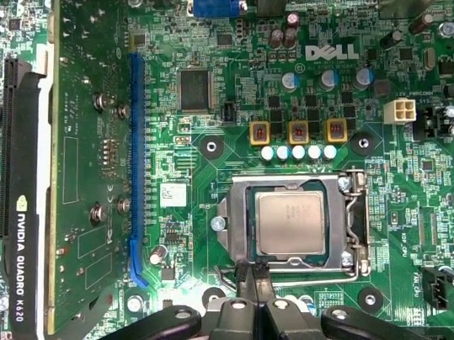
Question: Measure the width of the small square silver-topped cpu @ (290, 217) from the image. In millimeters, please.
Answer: Approx. 32mm.

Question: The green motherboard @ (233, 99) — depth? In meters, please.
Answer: Approx. 0.169m.

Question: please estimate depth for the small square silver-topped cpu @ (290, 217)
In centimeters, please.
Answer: Approx. 15.8cm.

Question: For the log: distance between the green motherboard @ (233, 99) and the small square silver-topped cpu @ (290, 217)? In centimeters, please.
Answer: Approx. 6.4cm.

